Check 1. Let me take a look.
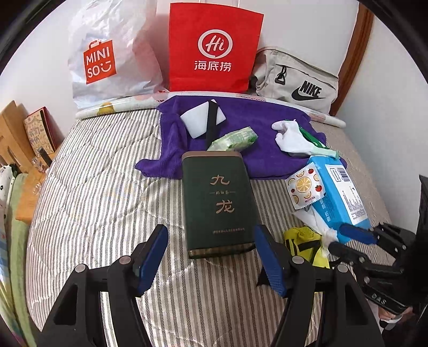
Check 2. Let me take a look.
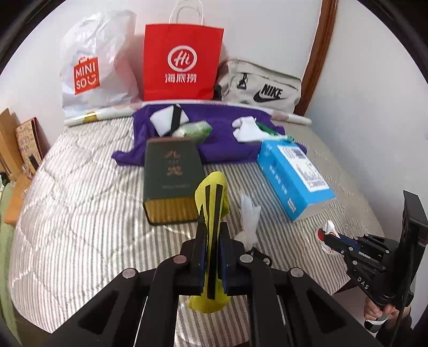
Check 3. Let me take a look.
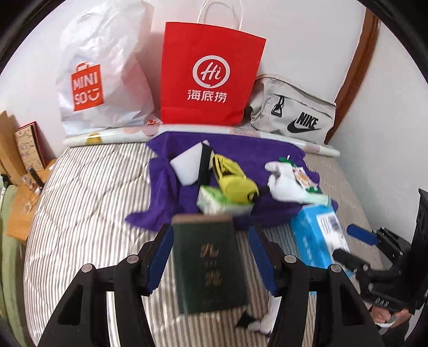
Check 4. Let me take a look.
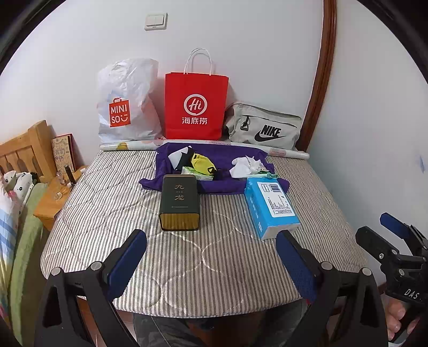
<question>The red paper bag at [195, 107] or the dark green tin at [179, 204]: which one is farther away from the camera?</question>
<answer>The red paper bag</answer>
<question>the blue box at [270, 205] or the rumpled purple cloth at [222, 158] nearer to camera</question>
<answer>The blue box</answer>
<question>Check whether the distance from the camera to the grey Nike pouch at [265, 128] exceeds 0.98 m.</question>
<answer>No</answer>
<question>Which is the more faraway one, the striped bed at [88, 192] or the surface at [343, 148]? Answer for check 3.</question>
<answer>The surface at [343, 148]</answer>
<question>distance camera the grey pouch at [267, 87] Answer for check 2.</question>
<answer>0.469 m</answer>
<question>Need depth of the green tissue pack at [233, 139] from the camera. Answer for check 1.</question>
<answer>0.224 m</answer>
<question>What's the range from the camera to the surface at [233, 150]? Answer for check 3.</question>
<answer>0.374 m</answer>
